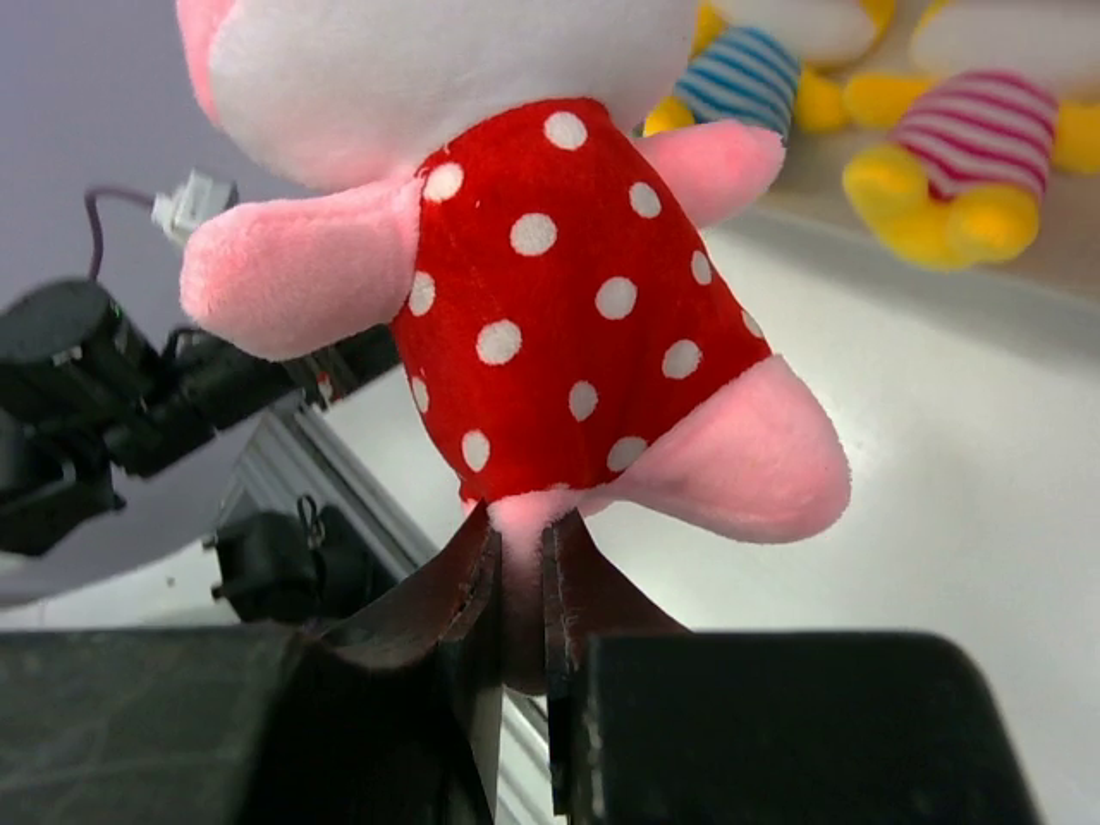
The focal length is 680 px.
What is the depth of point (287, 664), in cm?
3.3
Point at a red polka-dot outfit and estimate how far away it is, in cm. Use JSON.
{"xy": [568, 325], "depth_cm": 11.9}
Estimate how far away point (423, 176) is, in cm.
12.4
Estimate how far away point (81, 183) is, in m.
0.60
